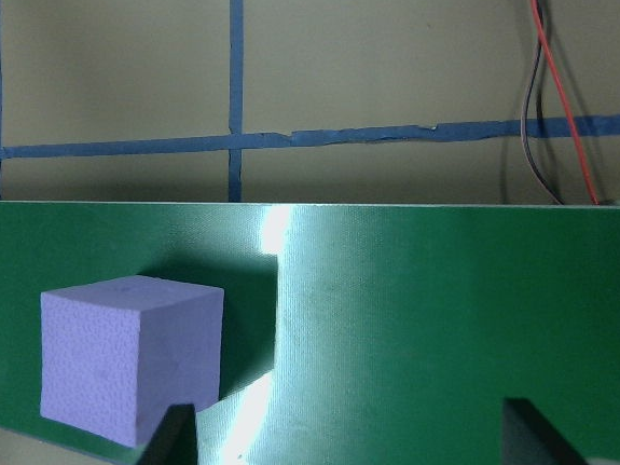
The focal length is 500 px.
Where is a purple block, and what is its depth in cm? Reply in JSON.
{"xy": [132, 342], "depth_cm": 20.9}
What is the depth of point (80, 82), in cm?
39.3
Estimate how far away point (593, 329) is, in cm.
19.1
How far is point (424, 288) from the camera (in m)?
0.217
